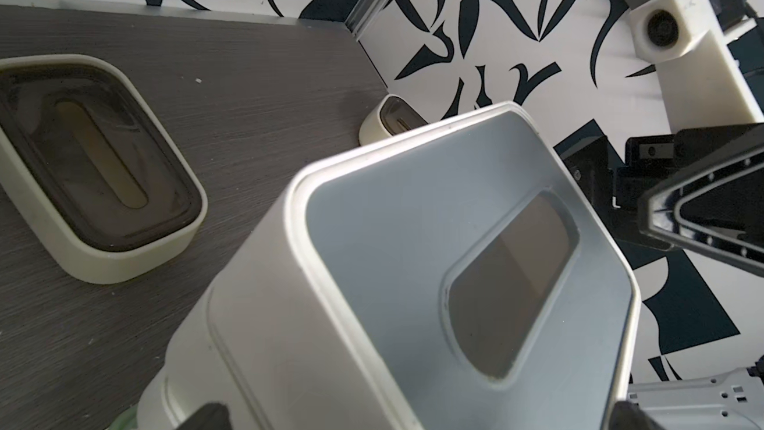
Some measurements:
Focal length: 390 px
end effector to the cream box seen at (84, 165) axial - 260 mm.
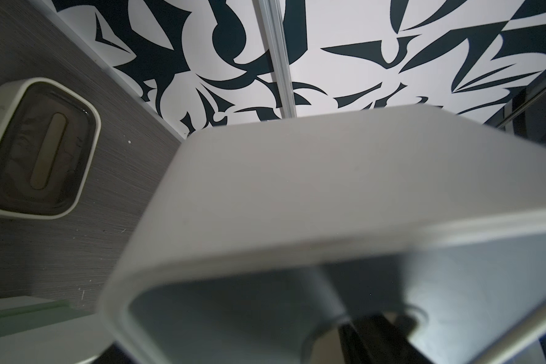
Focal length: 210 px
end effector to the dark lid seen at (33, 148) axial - 222 mm.
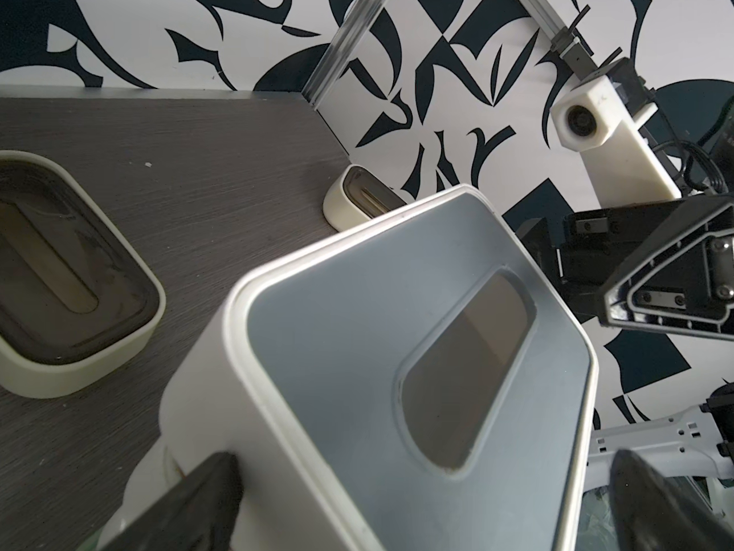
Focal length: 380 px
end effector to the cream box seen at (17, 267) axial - 211 mm.
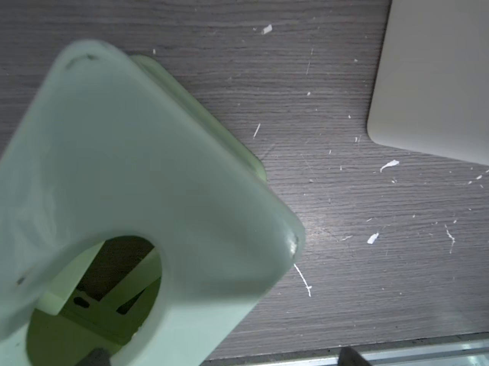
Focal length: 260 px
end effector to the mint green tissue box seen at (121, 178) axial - 19 mm.
